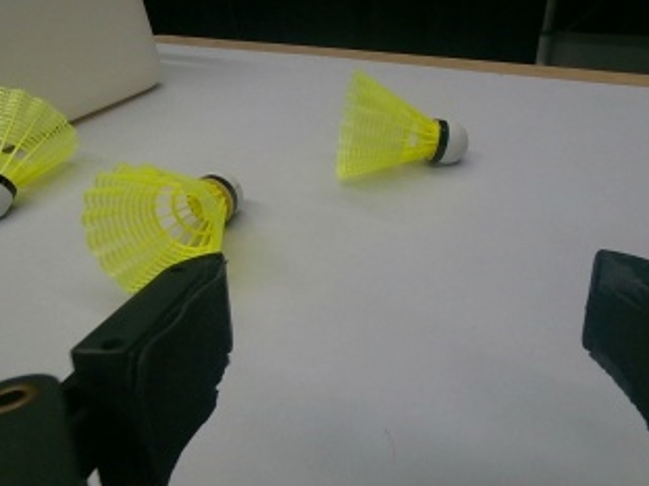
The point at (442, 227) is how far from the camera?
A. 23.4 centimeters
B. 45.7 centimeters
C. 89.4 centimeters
A
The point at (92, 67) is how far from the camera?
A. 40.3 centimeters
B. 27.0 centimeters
A
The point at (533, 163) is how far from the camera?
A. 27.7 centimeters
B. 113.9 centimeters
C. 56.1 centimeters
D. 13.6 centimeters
A
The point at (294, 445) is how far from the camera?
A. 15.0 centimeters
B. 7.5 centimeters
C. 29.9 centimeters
A
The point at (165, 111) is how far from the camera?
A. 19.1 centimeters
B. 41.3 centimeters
B
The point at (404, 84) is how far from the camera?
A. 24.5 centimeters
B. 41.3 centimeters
B
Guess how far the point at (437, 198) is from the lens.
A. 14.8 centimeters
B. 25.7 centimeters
B
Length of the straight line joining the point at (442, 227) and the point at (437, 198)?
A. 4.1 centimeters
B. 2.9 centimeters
B
